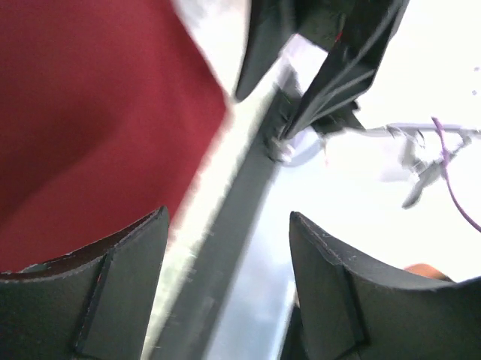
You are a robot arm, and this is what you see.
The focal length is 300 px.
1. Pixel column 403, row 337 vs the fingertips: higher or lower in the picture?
lower
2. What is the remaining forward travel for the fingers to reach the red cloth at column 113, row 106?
approximately 99 millimeters
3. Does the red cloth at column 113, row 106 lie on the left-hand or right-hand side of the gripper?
left
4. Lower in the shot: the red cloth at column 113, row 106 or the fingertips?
the fingertips
